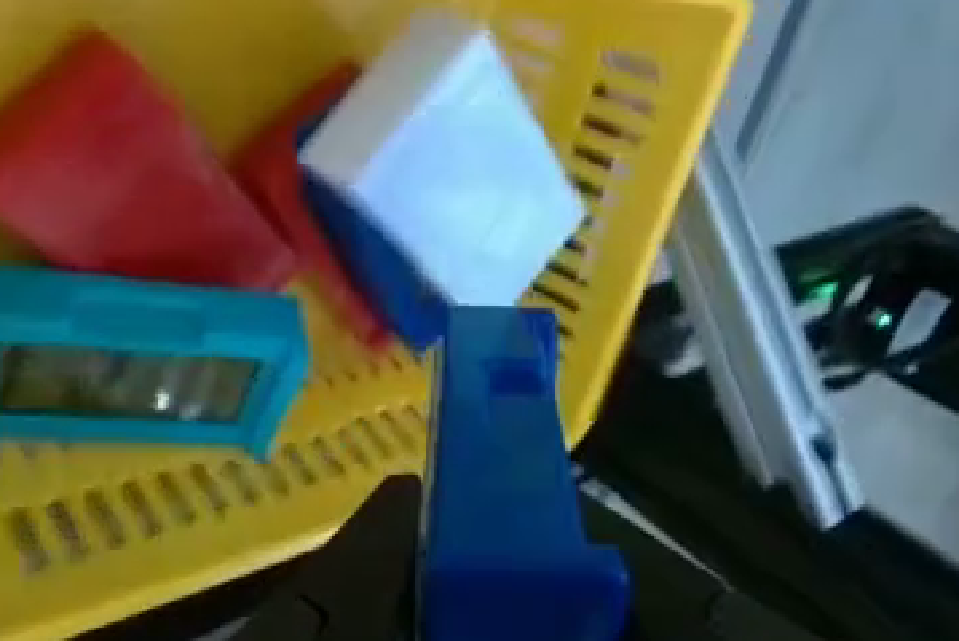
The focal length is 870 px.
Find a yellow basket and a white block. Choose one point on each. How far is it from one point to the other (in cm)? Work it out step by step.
Yellow basket: pixel (65, 535), depth: about 14.5 cm
White block: pixel (427, 148), depth: about 14.4 cm
Offset across the image: about 8.8 cm
Depth offset = 14.5 - 14.4 = 0.1 cm
Distance = sqrt(offset across the image^2 + depth offset^2) = sqrt(8.8^2 + 0.1^2) = 8.8 cm
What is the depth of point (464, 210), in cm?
15.6
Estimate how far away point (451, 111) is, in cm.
14.2
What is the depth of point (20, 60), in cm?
14.0
